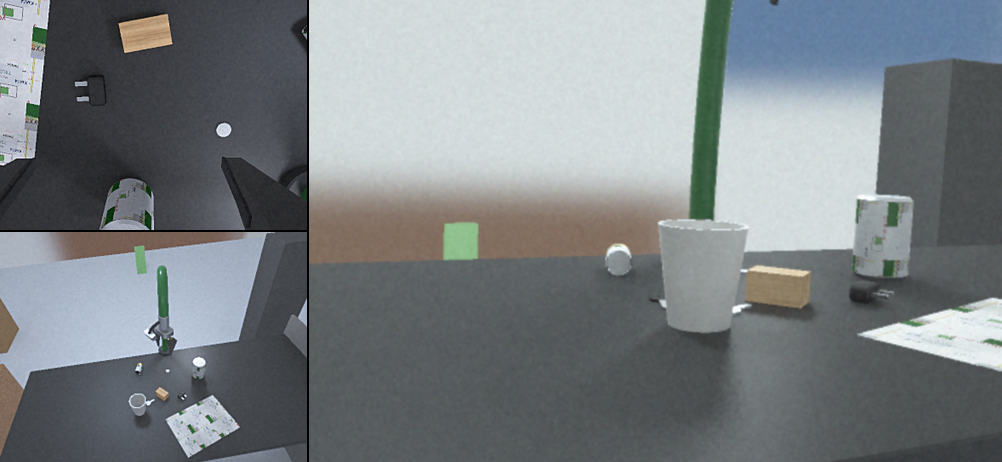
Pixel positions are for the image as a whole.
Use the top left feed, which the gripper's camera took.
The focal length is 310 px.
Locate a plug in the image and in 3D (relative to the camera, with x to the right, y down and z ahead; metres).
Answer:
(94, 90), at (-0.082, -0.034, 0.432)

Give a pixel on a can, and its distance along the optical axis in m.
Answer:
(128,223), 0.395 m

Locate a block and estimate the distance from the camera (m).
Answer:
[145,33], 0.395 m

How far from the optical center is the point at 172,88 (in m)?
0.453

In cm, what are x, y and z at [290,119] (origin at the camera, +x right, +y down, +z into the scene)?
(20.3, 0.7, 46.8)

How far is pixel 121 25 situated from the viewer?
392 mm

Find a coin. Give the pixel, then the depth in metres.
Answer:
(224, 130), 0.471 metres

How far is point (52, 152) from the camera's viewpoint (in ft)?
1.586

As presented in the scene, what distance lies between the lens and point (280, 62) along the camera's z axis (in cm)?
44.1

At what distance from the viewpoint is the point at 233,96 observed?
0.456m

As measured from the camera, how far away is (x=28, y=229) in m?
0.529

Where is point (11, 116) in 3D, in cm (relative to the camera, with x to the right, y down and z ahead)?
(-21.2, 0.2, 46.4)

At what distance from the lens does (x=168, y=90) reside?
453 mm

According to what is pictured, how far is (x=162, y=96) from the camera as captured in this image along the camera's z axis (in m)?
0.456
